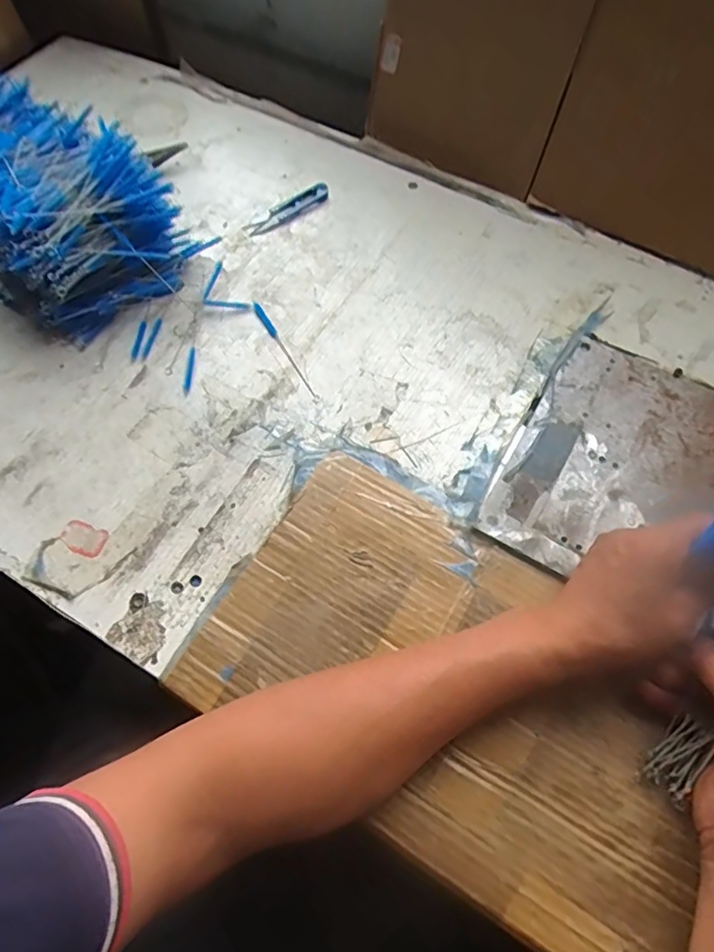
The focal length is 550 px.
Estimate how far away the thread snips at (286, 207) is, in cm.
59.8
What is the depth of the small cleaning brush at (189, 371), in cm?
49.6
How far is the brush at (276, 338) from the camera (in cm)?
51.5
